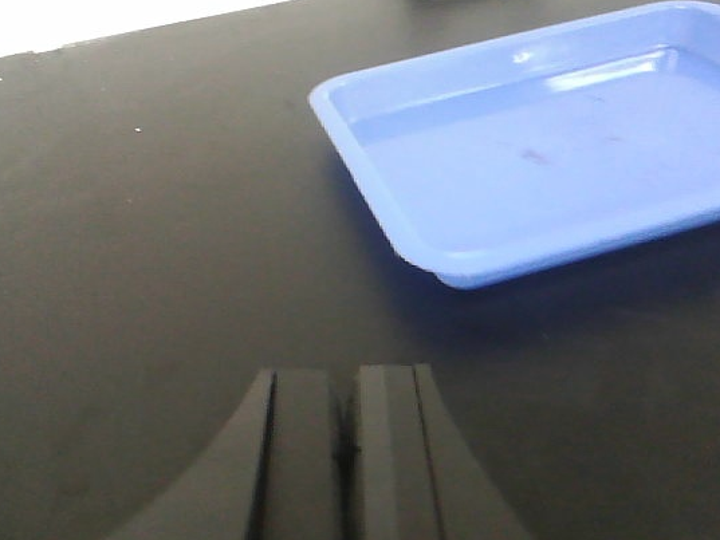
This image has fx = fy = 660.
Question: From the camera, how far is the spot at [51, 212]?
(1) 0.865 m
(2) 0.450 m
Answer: 2

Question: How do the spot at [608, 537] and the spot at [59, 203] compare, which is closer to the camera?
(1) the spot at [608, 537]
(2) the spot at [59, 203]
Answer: 1

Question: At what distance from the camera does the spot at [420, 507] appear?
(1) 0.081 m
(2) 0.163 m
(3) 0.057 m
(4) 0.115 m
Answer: 1

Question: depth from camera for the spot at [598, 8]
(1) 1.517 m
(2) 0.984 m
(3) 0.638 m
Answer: 3

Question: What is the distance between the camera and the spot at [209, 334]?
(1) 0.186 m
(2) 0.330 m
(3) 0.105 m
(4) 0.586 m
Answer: 2

